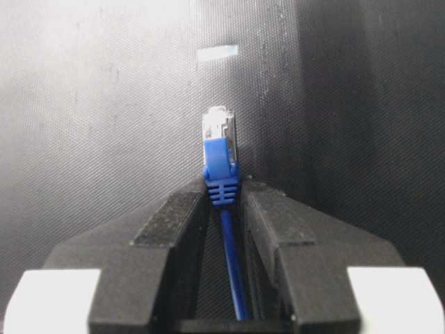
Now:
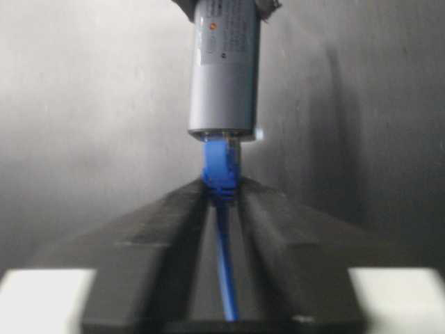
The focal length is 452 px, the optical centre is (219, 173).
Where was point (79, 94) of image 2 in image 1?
[15, 16]
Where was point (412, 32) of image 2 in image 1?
out of view
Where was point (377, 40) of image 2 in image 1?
out of view
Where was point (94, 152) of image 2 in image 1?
[31, 82]
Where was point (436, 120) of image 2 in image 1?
out of view
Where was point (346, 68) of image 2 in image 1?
out of view
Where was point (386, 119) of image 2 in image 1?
[398, 23]
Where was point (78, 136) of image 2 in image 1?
[12, 65]
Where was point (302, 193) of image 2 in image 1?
[291, 120]
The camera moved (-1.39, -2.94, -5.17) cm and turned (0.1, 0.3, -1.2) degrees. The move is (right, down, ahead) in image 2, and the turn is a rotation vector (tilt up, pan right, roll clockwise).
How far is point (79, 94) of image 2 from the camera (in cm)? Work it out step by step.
In image 1: (15, 16)
Lens distortion: small
Corrected for the turn = (15, 16) rotated by (-0.1, -0.3, 1.2) degrees = (16, 12)
Disparity in y = 12 − 94 = -82 px
Pixels from centre = 12 − 173 = -161 px
Depth = (focal length × move down − pixels from centre × move ahead) ÷ disparity = (452 × (-2.94) − (-161) × (-5.17)) ÷ (-82) = (-1328.88 − 832.37) ÷ (-82) = -2161.25 ÷ (-82) = 26.4 cm
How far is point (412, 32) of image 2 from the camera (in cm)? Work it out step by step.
In image 1: out of view, so can't triangulate
Depth by eye ≈ 24.3 cm
